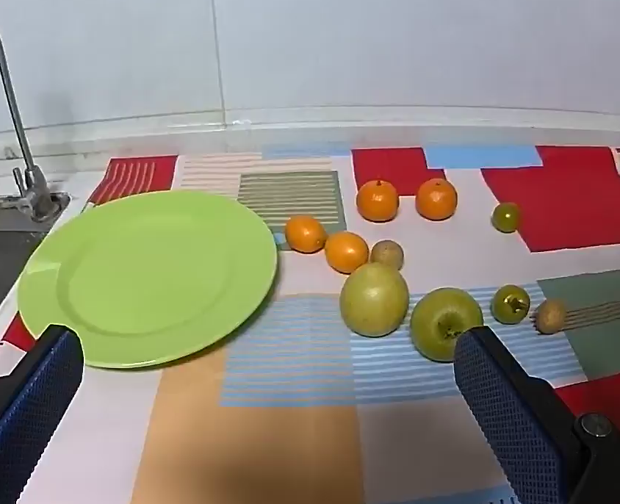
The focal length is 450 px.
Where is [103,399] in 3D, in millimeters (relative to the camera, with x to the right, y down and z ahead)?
(-133, 101, 265)

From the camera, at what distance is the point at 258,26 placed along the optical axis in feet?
1.468

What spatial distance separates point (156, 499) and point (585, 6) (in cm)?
65.4

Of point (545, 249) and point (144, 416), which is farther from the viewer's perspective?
point (545, 249)

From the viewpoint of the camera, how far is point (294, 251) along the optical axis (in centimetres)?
39.4

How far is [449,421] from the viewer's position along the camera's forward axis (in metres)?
0.260

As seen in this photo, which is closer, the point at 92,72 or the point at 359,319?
the point at 359,319

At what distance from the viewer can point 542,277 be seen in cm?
36.1

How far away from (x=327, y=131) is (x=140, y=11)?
0.848 feet

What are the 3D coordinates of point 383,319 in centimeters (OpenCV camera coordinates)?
(4.9, 4.6, 29.9)

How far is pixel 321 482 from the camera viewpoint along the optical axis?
231 millimetres

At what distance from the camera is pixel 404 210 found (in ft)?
1.459

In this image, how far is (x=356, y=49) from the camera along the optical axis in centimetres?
47.0

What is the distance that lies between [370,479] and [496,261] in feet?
0.759

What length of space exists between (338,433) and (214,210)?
0.245 meters

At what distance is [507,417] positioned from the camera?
0.084 metres

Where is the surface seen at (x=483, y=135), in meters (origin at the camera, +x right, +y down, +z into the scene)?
(0.219, -0.139, 0.520)

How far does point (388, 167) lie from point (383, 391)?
28.7 cm

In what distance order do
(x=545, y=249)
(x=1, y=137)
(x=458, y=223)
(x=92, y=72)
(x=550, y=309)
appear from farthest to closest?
1. (x=1, y=137)
2. (x=92, y=72)
3. (x=458, y=223)
4. (x=545, y=249)
5. (x=550, y=309)

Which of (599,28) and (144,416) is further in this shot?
(599,28)

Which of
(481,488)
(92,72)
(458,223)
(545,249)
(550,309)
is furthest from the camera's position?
(92,72)

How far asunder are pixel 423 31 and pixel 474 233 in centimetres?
23.6

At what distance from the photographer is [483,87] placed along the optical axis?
0.501 meters
